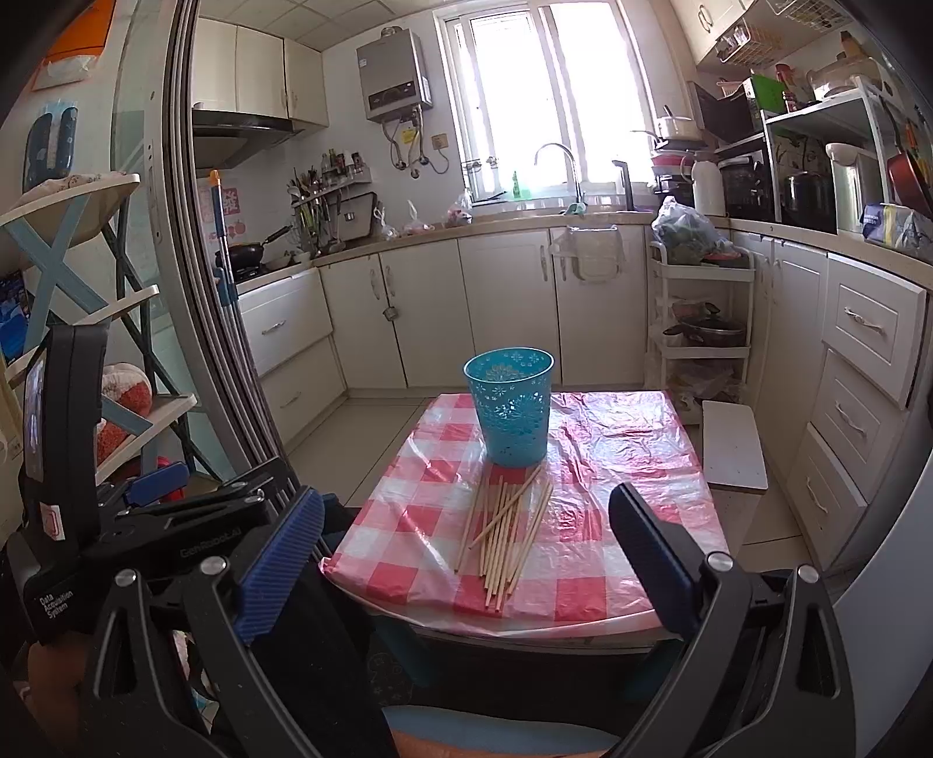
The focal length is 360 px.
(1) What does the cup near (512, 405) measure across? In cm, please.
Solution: 11.2 cm.
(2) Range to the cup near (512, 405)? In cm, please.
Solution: 50.1 cm.
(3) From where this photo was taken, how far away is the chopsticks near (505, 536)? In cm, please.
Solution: 42.9 cm.
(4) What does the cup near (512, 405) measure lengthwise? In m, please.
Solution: 0.196 m.
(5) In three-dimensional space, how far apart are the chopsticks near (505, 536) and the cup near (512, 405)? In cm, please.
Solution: 18.1 cm.
